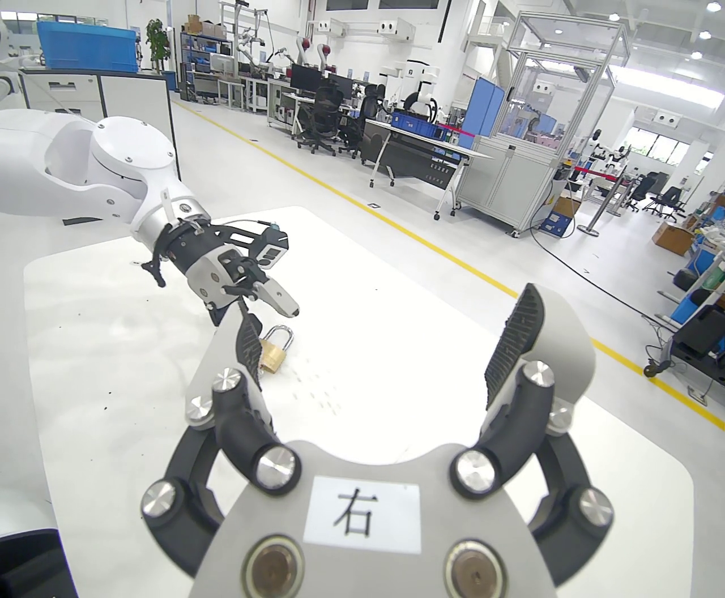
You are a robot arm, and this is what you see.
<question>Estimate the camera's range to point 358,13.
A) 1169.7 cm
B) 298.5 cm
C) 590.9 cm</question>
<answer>C) 590.9 cm</answer>
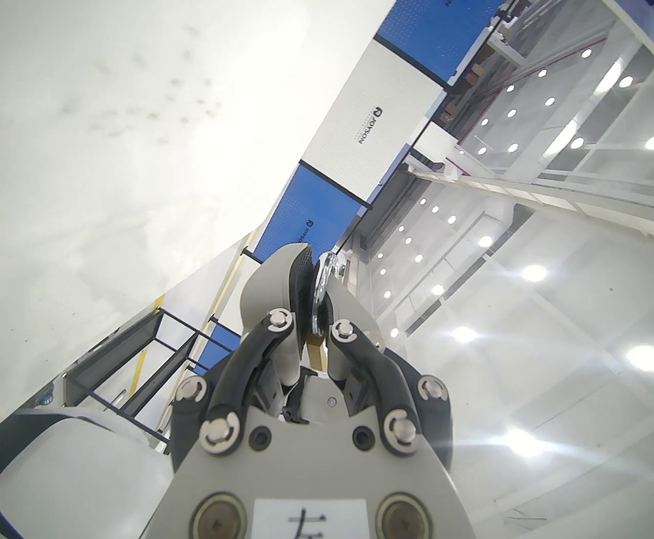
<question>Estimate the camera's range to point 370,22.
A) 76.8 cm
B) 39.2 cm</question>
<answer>B) 39.2 cm</answer>
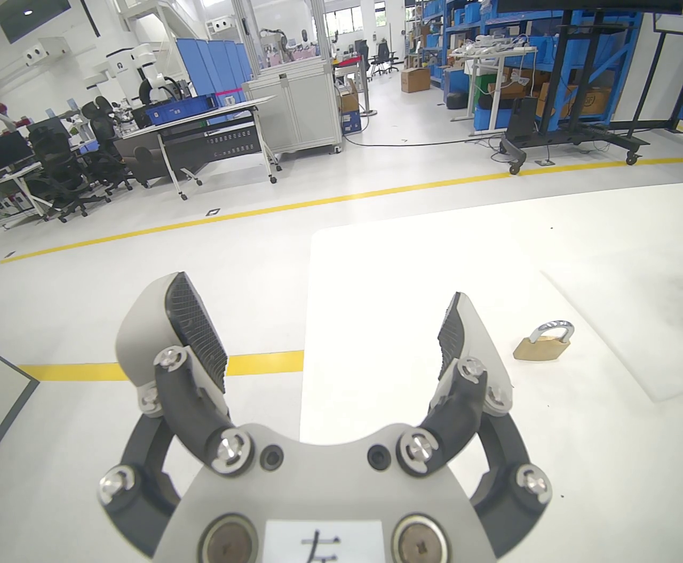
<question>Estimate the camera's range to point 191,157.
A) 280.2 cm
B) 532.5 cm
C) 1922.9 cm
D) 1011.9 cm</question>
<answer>A) 280.2 cm</answer>
